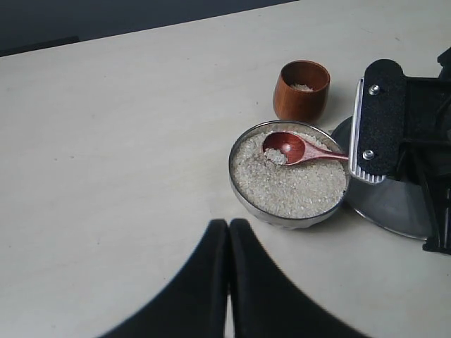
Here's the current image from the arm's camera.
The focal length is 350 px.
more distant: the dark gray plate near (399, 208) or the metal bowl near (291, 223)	The dark gray plate
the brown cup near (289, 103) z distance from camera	47.0 centimeters
